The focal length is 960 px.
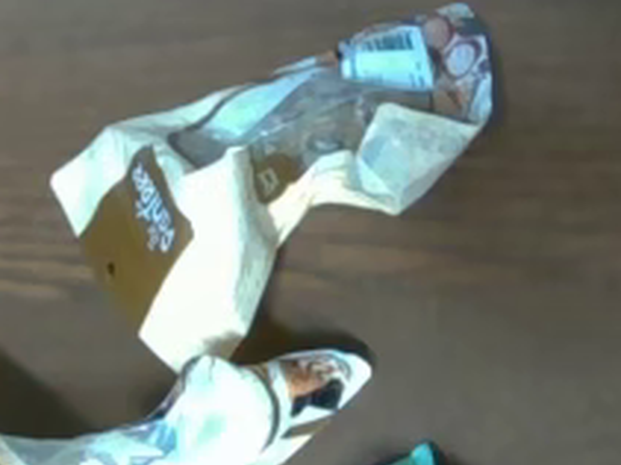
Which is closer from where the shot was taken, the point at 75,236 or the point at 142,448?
the point at 142,448

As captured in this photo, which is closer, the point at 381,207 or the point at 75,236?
the point at 381,207

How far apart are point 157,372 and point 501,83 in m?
0.213

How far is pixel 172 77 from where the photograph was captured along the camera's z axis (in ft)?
1.662

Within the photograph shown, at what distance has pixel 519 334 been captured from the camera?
0.429 m

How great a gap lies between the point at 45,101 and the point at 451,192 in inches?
8.86

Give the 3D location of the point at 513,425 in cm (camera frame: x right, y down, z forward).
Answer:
(8.4, 8.1, 41.6)

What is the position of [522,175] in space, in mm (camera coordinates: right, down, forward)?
(95, -26, 454)

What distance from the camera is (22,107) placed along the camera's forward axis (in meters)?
0.517

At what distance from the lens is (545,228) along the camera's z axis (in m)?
0.443

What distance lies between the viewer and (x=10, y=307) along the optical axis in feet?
1.561

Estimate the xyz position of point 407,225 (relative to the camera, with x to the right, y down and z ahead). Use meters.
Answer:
(0.043, -0.003, 0.455)

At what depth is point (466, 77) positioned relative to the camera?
0.439 meters

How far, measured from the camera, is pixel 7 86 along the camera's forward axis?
1.719ft

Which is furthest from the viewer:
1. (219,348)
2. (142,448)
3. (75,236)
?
(75,236)

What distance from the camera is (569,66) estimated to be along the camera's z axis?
46.9 cm

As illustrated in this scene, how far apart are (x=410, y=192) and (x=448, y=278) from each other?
0.145 feet

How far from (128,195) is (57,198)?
0.206ft

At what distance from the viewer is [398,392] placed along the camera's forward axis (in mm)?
428

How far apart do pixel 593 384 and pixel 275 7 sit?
0.246 m

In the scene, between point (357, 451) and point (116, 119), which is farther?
point (116, 119)

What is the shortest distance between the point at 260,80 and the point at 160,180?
0.093m

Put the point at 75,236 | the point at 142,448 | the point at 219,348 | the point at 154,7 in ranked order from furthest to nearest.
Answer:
the point at 154,7 > the point at 75,236 > the point at 219,348 > the point at 142,448
